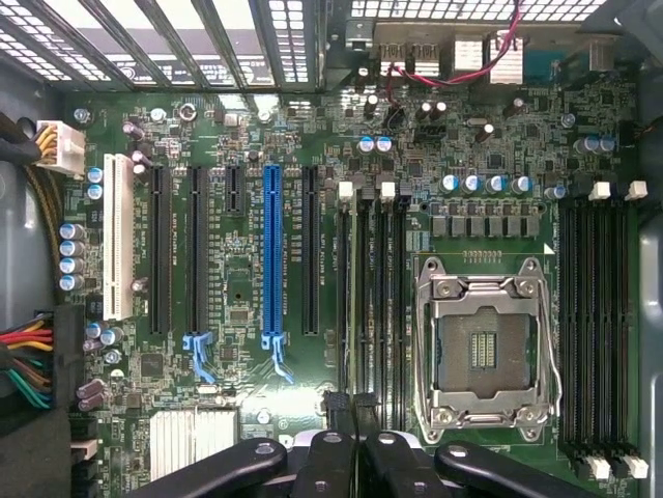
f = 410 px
distance from the surface at (200, 98) to the surface at (485, 331)? A rough figure will do. Reply in plain English.

My estimate is 204 millimeters.

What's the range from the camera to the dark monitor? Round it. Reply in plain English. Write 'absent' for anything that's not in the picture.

absent

Where in the image do you see the processor socket, and how far from the camera (in millimeters)? Write 'absent' for anything that's not in the picture.

(486, 348), 226 millimeters

